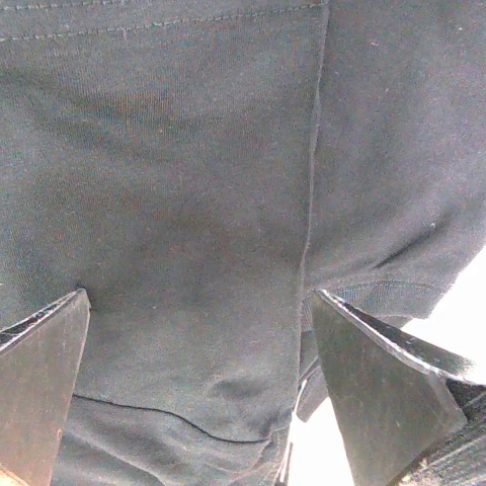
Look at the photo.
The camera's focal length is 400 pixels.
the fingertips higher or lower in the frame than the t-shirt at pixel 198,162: lower
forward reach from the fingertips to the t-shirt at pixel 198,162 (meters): 0.032
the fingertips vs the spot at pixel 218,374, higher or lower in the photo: higher
